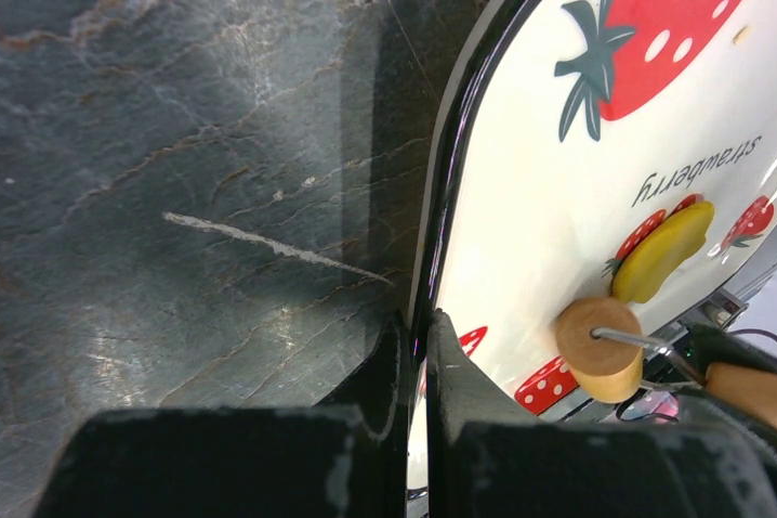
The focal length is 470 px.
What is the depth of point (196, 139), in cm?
7.9
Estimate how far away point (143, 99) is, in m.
0.070
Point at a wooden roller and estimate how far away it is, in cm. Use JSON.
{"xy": [605, 360], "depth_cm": 22.5}
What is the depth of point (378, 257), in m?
0.127
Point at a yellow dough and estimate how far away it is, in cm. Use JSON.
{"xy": [675, 241], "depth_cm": 24.8}
